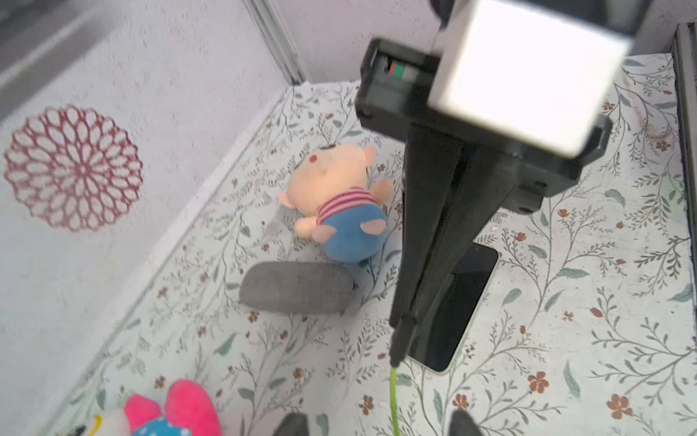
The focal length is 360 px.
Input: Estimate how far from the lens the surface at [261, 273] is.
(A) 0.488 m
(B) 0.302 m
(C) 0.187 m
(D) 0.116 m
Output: (A) 0.488 m
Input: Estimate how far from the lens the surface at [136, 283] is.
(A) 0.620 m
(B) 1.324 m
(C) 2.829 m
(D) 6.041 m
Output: (A) 0.620 m
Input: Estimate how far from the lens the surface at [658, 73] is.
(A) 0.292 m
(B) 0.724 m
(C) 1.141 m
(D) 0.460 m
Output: (D) 0.460 m
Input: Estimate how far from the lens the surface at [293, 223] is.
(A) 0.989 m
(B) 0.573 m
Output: (B) 0.573 m
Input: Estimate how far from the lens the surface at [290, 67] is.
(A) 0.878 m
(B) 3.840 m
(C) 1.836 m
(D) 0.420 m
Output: (A) 0.878 m
